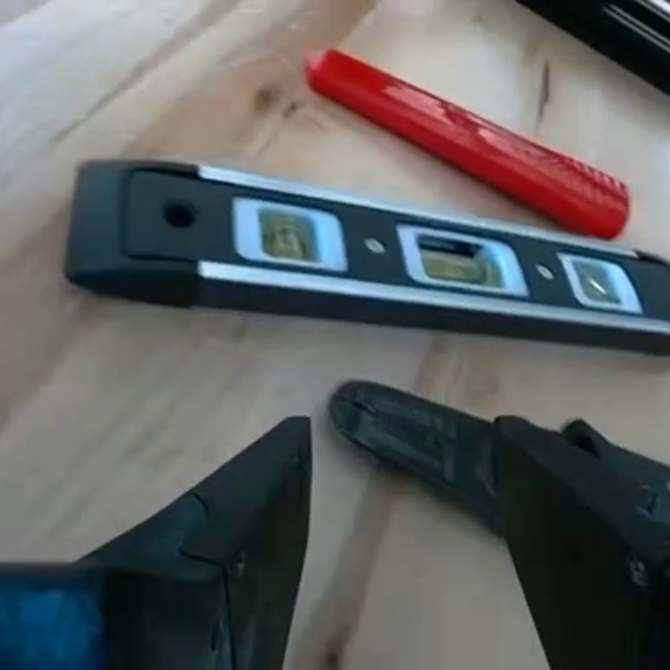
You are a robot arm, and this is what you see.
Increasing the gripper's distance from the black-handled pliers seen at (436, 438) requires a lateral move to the left.
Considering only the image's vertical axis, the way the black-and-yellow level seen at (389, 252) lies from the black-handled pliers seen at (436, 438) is up.
